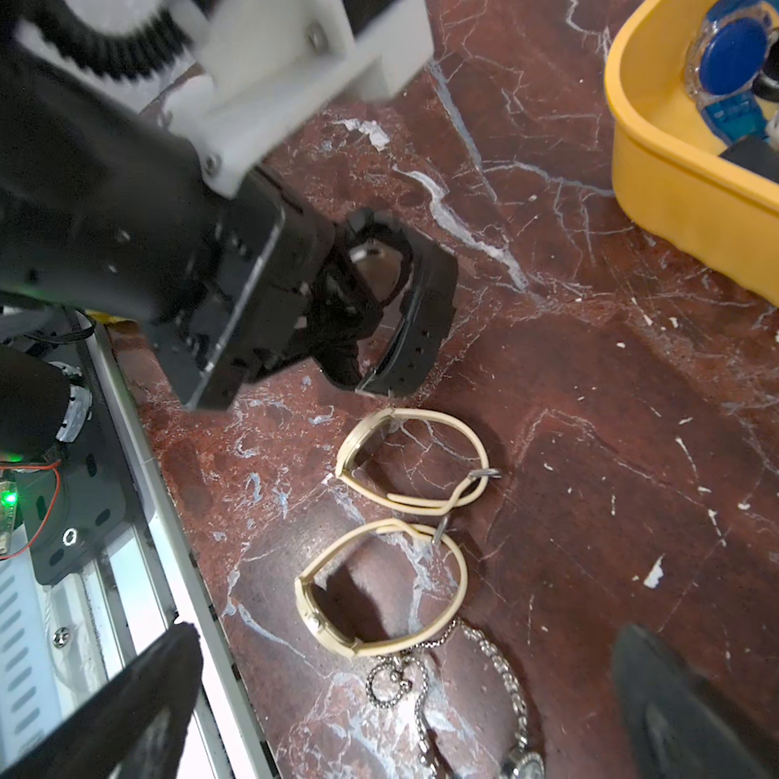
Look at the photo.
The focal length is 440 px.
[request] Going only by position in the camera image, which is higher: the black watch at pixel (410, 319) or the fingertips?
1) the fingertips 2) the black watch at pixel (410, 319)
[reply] 2)
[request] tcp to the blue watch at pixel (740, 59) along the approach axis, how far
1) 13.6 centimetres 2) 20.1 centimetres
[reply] 2)
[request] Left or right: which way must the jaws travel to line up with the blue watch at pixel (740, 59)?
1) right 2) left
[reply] 1)
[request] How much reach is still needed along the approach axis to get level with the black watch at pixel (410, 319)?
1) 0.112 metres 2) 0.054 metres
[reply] 1)
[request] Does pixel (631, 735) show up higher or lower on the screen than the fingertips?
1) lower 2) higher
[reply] 1)
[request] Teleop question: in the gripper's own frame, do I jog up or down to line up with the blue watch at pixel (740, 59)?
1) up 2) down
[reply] 1)
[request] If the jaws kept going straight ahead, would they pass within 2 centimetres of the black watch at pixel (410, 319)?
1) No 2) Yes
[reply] 1)
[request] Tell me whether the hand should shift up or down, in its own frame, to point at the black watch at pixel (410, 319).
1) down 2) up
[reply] 2)
